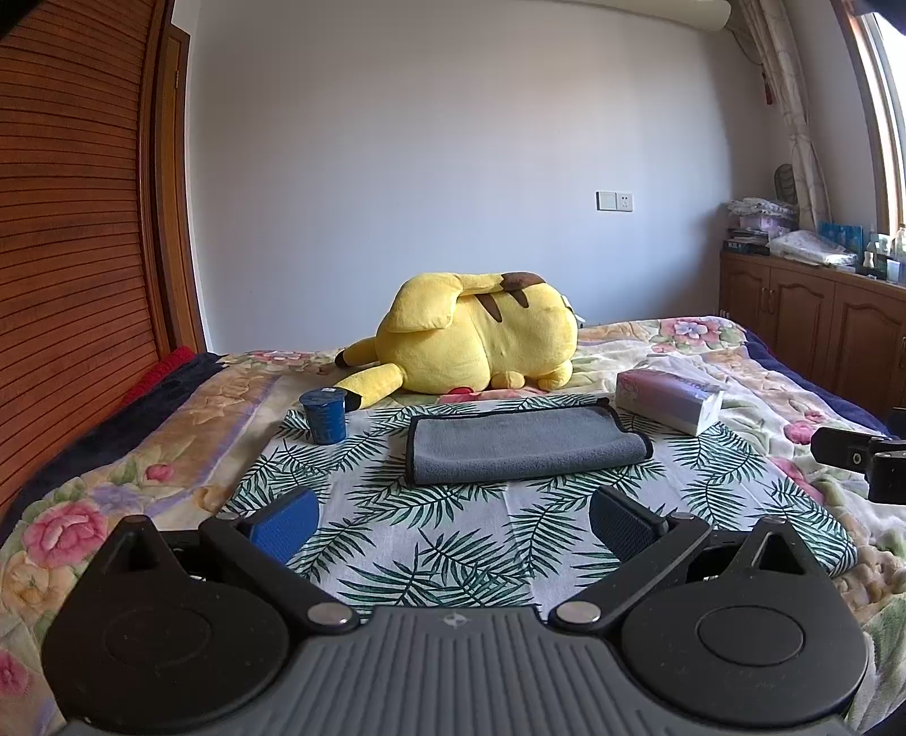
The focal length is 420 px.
**how long is the blue cup
[millimeters] Tell me briefly.**
Based on the photo, the length of the blue cup is estimated at 80 millimeters.

**Estimate how far from the lens the leaf-print cloth is. [millimeters] Tell me briefly.**
The leaf-print cloth lies at roughly 365 millimeters from the camera.

**What depth would a depth sensor at the camera report for the tissue box? [millimeters] Tell me briefly.**
Looking through the camera, the tissue box is about 543 millimeters away.

